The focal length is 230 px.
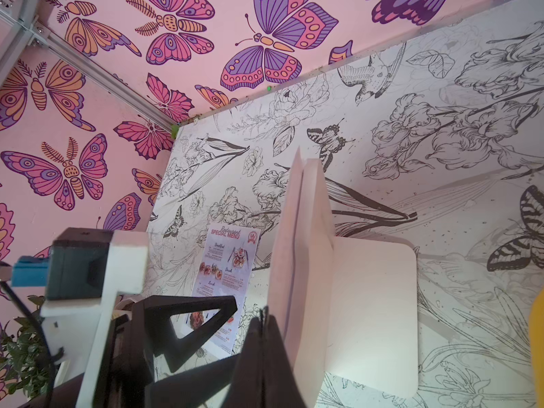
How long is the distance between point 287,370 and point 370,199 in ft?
0.981

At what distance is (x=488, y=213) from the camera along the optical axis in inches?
10.19

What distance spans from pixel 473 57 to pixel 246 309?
471mm

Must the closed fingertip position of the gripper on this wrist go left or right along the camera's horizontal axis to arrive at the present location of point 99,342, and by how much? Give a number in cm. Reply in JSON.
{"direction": "left", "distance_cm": 8.6}

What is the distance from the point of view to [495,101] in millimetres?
288

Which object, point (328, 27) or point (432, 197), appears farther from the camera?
point (328, 27)

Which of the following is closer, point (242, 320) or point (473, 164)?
point (473, 164)

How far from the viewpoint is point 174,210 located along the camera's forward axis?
59.7cm

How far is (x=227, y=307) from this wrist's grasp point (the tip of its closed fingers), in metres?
0.134

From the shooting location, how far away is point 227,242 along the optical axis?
17.86 inches

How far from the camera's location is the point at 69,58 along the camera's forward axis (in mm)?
552

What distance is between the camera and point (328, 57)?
470 millimetres

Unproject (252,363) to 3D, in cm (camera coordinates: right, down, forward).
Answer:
(-0.6, 4.5, 7.0)

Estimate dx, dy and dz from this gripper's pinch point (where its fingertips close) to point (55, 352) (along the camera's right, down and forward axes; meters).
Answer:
(-0.118, 0.029, 0.029)

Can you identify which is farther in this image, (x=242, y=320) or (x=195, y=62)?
(x=195, y=62)

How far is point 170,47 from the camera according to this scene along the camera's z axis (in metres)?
0.511

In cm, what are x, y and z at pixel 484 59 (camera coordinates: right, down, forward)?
(27.5, -17.5, 30.9)

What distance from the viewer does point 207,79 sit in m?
0.581

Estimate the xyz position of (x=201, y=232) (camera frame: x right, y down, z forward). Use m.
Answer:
(-0.161, 0.060, 0.508)

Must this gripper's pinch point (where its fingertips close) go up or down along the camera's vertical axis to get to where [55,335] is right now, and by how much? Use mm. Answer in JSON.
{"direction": "down", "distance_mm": 18}

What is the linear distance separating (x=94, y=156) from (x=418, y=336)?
0.787 meters

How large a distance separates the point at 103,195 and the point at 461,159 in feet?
2.590

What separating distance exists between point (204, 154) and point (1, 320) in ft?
1.826

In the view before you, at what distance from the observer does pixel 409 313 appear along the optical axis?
26.5 centimetres

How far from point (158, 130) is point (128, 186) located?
20.8 centimetres

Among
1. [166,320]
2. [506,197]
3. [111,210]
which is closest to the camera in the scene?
[166,320]

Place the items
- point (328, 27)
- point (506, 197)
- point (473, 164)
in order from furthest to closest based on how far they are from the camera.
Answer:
point (328, 27) → point (473, 164) → point (506, 197)
